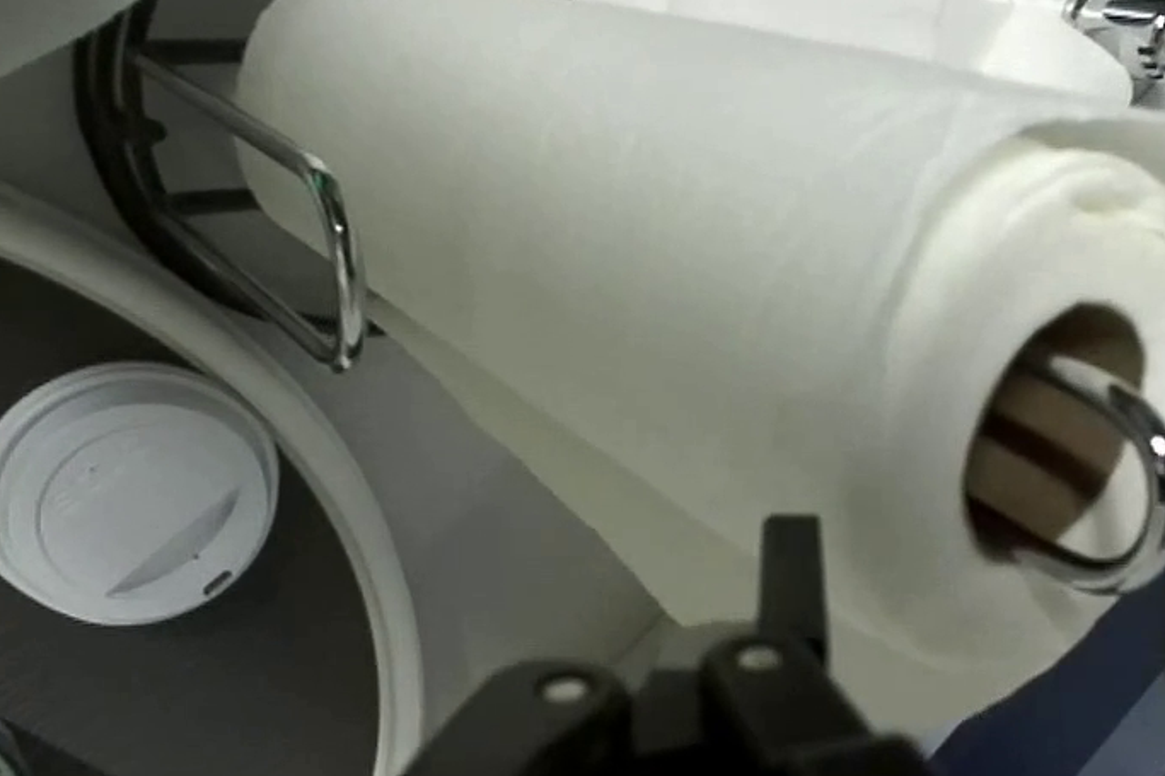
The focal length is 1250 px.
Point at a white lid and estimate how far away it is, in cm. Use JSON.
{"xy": [125, 471], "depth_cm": 40.1}
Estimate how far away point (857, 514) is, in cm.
17.8
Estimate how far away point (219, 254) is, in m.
0.393
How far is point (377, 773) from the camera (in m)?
0.512
